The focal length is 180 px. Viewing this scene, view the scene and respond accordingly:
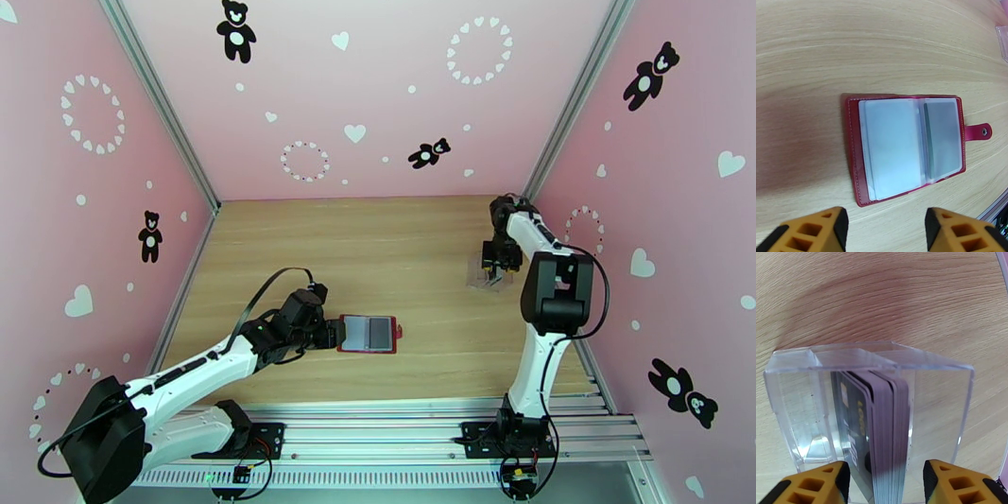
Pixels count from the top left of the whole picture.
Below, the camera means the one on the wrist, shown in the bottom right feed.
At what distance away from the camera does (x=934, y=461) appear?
0.081m

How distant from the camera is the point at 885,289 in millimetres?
111

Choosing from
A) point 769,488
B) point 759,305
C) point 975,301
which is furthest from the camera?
point 769,488

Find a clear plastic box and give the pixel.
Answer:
(795,409)

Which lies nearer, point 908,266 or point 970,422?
point 908,266

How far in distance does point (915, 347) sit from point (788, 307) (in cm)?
9.9

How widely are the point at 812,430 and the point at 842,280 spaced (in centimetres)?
12.0

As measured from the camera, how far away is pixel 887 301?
0.114 metres

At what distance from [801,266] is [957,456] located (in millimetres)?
240

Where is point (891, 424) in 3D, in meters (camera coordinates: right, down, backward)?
(0.004, 0.018, -0.066)

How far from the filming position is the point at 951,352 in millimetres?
134

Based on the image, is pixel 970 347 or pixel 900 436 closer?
pixel 900 436

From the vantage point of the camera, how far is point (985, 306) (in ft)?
0.410

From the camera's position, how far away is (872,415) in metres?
0.063

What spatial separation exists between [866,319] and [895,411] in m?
0.076

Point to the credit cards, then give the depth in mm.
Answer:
(889, 426), 66 mm

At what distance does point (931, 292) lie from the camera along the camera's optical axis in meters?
0.116

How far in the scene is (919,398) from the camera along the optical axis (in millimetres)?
141

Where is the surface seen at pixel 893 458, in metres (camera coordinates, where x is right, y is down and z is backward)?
(0.005, 0.035, -0.071)
